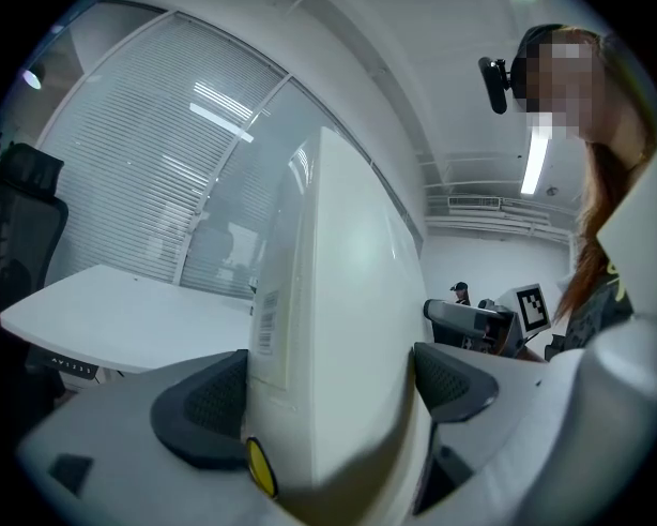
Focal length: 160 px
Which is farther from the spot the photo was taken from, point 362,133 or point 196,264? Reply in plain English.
Point 362,133 is deeper.
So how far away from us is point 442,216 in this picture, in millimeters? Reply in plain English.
Depth: 2634mm.
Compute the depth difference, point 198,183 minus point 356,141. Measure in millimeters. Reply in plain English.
My estimate is -679mm.
